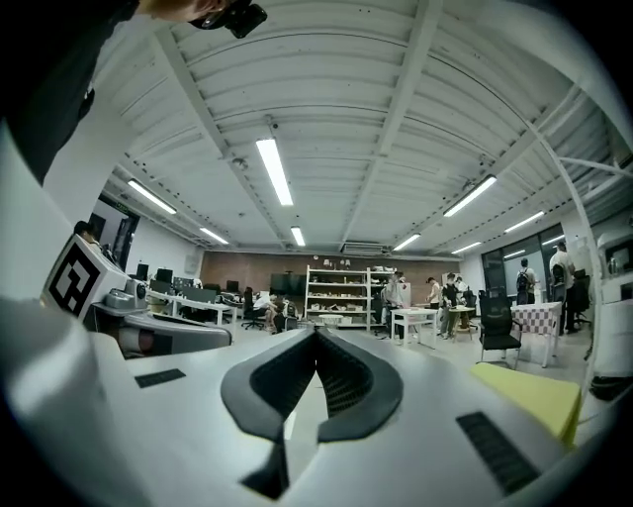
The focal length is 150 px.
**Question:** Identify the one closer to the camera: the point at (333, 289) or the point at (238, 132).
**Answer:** point at (238, 132)

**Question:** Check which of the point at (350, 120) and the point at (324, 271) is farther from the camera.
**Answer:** point at (324, 271)

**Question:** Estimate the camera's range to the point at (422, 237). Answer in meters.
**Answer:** 4.02

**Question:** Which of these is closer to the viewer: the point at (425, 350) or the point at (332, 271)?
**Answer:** point at (425, 350)

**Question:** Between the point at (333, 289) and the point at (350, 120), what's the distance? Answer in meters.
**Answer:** 4.20

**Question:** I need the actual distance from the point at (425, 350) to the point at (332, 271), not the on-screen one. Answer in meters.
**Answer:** 3.17

